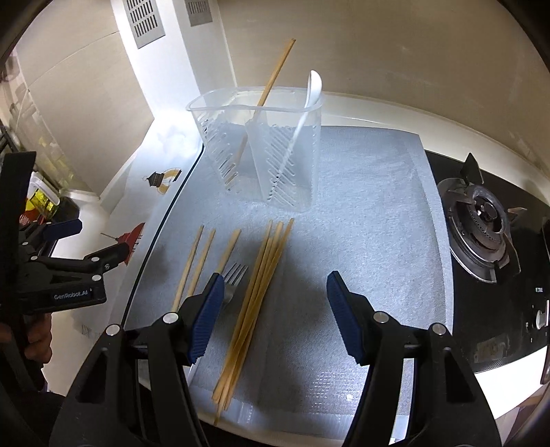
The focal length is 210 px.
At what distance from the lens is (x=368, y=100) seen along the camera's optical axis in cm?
36.5

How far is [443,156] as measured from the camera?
315mm

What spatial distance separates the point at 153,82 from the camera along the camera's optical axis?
0.295m

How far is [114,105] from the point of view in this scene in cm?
26.4

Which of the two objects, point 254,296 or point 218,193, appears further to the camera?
point 218,193

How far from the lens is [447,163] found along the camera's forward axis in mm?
304

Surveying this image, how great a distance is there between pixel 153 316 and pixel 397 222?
331 millimetres

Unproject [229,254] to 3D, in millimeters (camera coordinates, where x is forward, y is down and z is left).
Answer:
(260, 35, 56)

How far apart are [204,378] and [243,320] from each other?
83mm

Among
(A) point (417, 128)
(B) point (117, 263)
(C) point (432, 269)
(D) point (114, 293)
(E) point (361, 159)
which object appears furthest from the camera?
(A) point (417, 128)

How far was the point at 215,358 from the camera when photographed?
18.8 centimetres

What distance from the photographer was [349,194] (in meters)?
0.285

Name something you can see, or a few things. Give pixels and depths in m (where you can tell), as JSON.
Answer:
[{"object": "gas burner", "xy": [485, 220]}, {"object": "grey mat", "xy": [361, 213], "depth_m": 0.263}, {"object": "clear plastic utensil holder", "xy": [261, 151]}, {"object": "metal fork", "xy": [233, 279], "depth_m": 0.240}, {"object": "white spoon", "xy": [309, 100], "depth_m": 0.165}]

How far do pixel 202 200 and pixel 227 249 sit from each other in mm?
102

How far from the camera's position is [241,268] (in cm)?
24.7

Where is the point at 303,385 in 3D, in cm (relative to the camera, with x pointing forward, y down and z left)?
(16.4, 15.8, -2.8)

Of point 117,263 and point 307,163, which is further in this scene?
point 307,163

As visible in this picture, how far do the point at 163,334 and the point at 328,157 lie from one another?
1.093 feet
